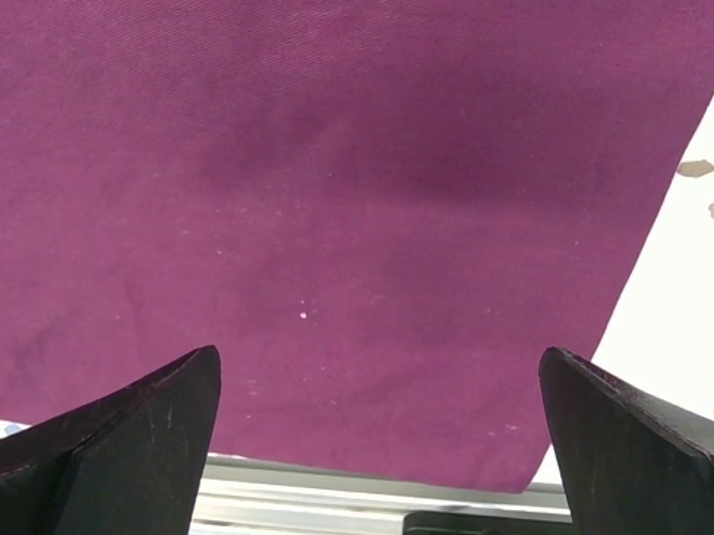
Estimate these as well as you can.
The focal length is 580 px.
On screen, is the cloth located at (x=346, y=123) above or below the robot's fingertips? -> above
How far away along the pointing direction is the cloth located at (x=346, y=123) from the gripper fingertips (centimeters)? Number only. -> 6.3
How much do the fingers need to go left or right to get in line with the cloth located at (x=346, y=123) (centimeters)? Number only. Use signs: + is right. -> -1.0
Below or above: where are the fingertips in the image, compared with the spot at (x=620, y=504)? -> above
